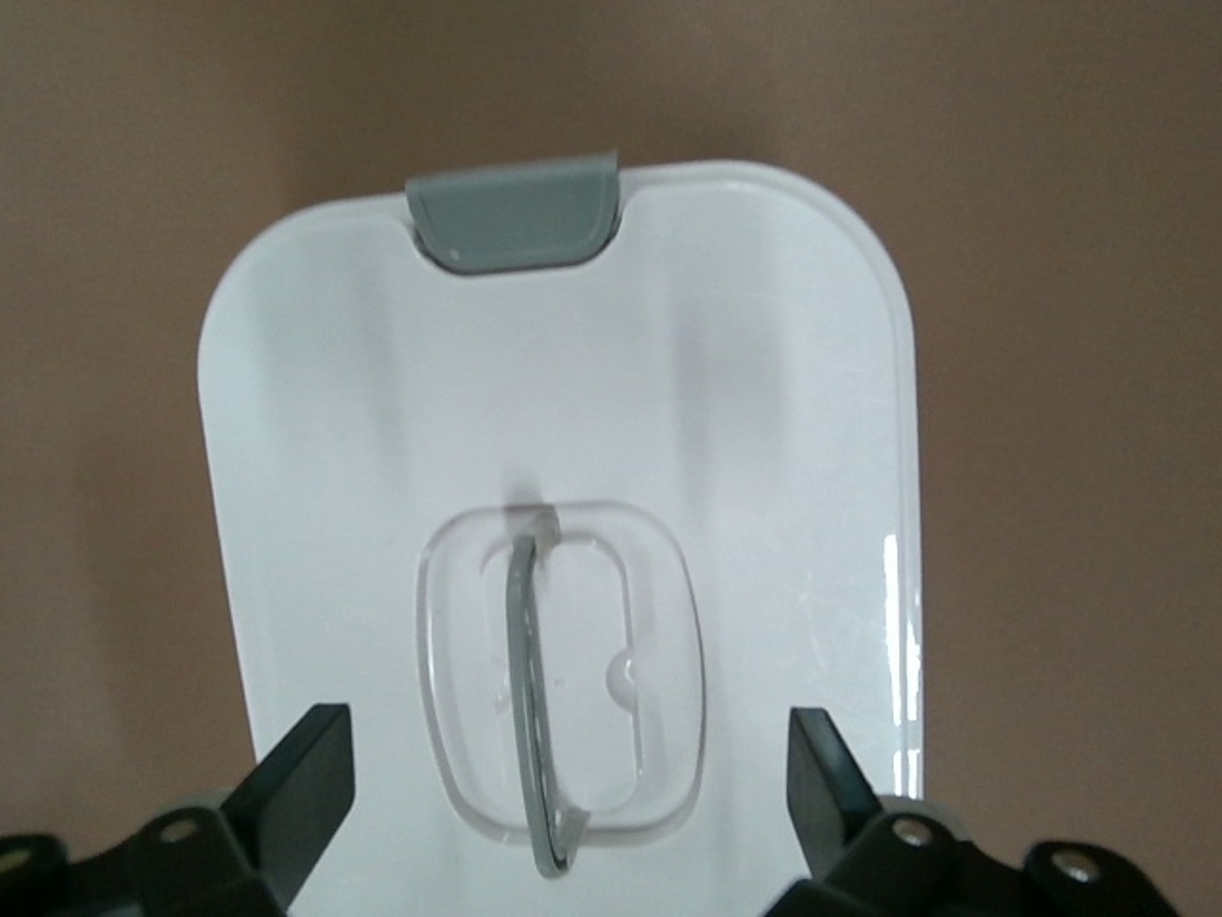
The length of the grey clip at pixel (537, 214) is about 6.1 centimeters.
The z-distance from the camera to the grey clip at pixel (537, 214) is 21.8 centimeters.
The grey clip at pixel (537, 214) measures 2.9 centimeters across.
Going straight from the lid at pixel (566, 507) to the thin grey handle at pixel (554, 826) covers 10.1 centimeters.
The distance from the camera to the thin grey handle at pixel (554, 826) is 23.4 centimeters.
